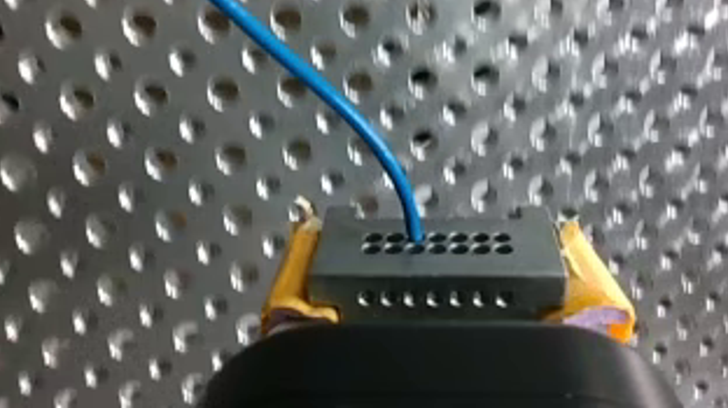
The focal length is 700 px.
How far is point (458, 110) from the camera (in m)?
0.225
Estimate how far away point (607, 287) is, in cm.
11.8
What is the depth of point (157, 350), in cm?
23.3
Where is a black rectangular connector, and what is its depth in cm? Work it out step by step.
Position in the image: (439, 255)
Opposite edges: (311, 263), (563, 263)
Apparent size = 563 − 311 = 252 px
Actual size ≈ 4.1 cm
Depth = focal length × actual size ÷ apparent size = 700 × 4.1 ÷ 252 = 11.4 cm
